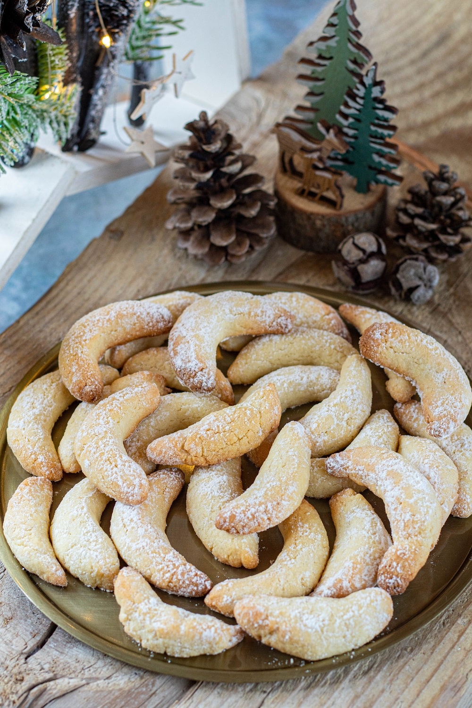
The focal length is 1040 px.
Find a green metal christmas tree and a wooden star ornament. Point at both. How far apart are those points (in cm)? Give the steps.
Green metal christmas tree: at (368, 134), depth: about 64.6 cm
Wooden star ornament: at (181, 71), depth: about 65.5 cm
Offset in the image plane: about 12.4 cm
Depth offset = 65.5 - 64.6 = 0.9 cm
Distance = sqrt(offset in the image plane^2 + depth offset^2) = sqrt(12.4^2 + 0.9^2) = 12.4 cm
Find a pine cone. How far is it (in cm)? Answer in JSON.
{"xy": [218, 196], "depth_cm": 64.7}
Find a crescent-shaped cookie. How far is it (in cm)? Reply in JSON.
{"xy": [316, 621], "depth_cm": 46.3}
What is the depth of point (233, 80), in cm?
84.6
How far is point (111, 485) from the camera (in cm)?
50.0
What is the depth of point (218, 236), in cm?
65.5
